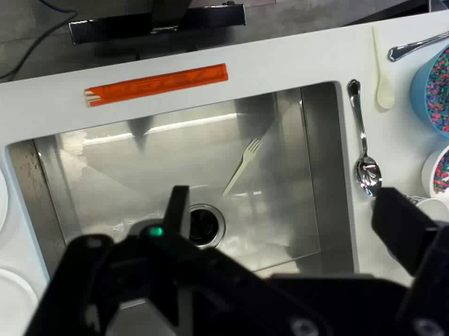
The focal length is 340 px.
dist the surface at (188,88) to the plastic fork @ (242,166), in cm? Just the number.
27.4
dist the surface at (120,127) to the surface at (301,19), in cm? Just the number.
96.3
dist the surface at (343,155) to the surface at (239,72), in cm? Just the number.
25.5
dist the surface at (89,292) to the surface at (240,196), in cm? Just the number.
71.0
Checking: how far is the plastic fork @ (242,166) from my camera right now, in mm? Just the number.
778
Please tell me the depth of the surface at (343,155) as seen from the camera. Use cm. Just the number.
65.4
